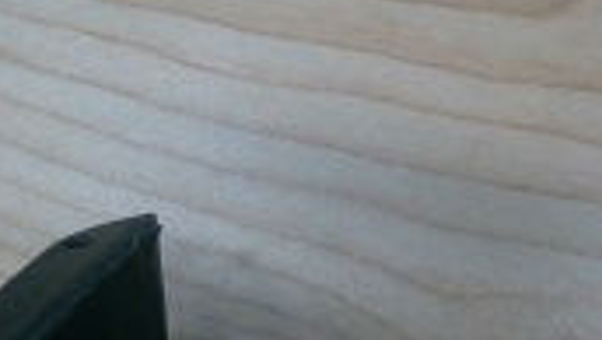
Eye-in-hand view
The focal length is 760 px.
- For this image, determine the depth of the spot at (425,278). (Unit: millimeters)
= 107
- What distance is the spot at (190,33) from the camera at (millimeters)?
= 135
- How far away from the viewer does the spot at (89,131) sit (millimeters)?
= 127
